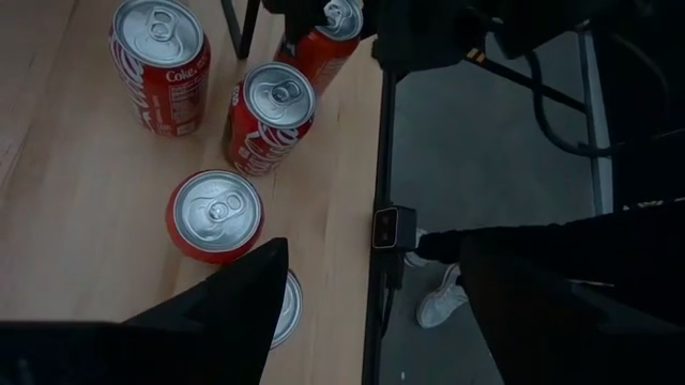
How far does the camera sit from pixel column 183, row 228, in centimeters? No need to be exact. Approximately 22 cm
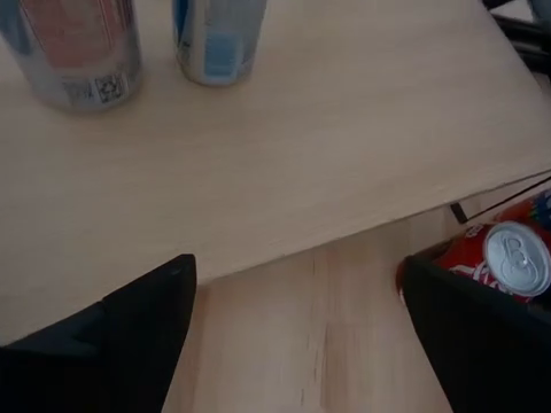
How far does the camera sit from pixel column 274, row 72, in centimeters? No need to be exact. Approximately 25 cm
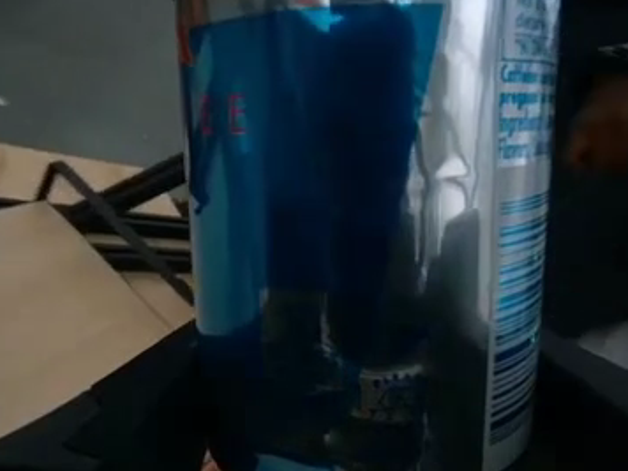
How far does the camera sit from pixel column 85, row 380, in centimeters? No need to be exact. Approximately 30 cm
